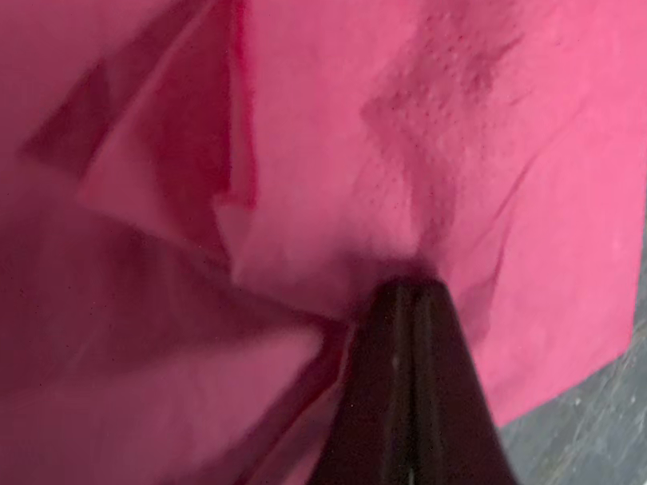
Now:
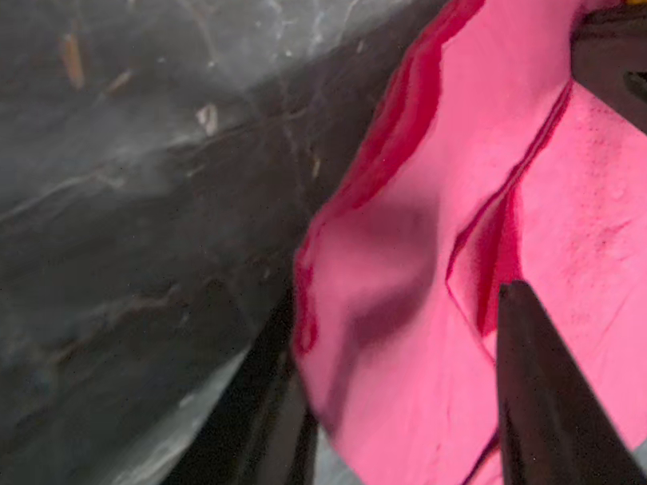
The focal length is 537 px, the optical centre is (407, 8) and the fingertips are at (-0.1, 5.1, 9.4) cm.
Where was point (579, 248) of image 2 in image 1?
[430, 91]
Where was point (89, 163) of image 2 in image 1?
out of view
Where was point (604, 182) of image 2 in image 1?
out of view
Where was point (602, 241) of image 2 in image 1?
[474, 76]
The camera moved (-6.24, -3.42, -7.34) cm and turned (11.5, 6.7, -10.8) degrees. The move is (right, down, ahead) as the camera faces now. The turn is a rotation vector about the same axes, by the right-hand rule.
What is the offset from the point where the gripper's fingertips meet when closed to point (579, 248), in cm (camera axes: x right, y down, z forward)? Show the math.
Same point in image 1: (430, 91)
Lens distortion: small
Corrected for the turn = (430, 91) rotated by (-11.5, -6.7, 10.8) degrees = (339, 203)
Shift in x = 339 - 579 = -240 px
Pixels from centre = 339 - 407 = -68 px
Depth = (focal length * move right - pixels from centre * move ahead) / shift = (537 * (-6.24) - (-68) * (-7.34)) / (-240) = (-3350.88 - 499.12) / (-240) = -3850 / (-240) = 16.0 cm
Right of the camera: about 5.1 cm
Down from the camera: about 6.7 cm
Offset = (right, down, depth) - fingertips = (5.1, 6.7, 16.0) - (-0.1, 5.1, 9.4) = (5.2, 1.6, 6.6) cm
If I closed now, would that point be between the fingertips? no
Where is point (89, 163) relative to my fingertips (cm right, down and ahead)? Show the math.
Same point in image 1: out of view, so can't triangulate
Depth by eye: about 7.7 cm
Right of the camera = (x - centre x) * depth / focal length = (89 - 407) * 7.7 / 537 = -4.6 cm
Down from the camera = (y - centre y) * depth / focal length = (163 - 8) * 7.7 / 537 = 2.2 cm
Offset = (right, down, depth) - fingertips = (-4.6, 2.2, 7.7) - (-0.1, 5.1, 9.4) = (-4.5, -2.9, -1.7) cm
If I closed now, would that point be between the fingertips? no
